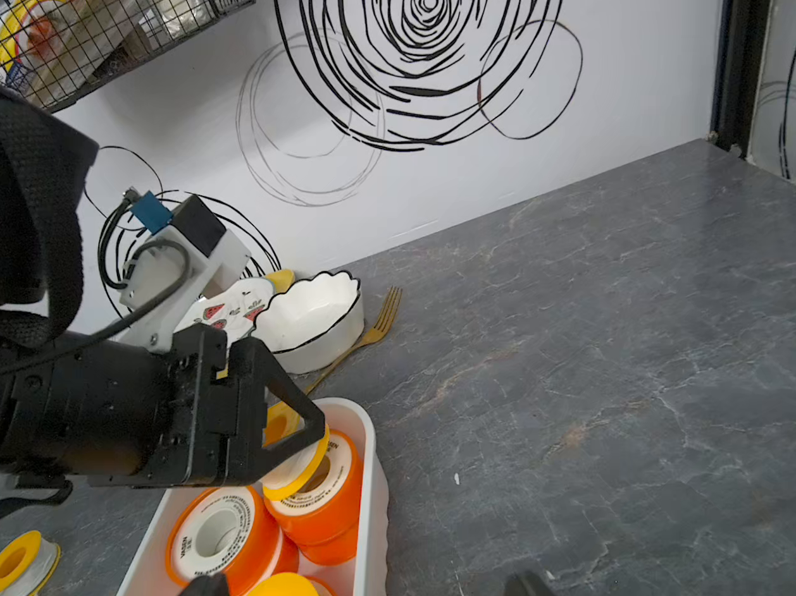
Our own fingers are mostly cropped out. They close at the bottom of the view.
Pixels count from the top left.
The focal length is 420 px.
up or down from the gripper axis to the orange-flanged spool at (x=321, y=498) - down
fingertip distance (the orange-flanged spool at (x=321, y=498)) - 17.8 cm
